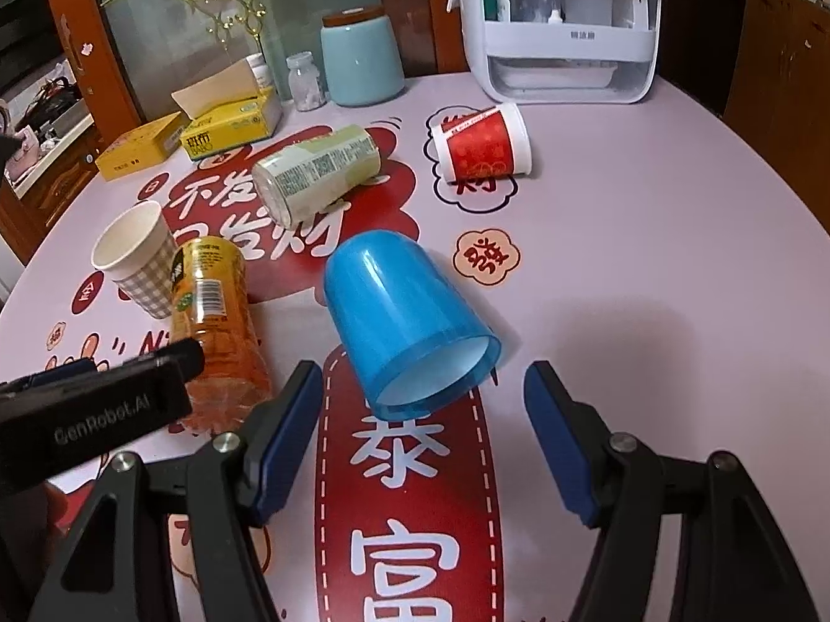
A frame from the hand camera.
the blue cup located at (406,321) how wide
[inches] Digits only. 2.6
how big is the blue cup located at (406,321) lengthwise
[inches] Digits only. 4.4
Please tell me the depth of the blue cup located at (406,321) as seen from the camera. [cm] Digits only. 17.4
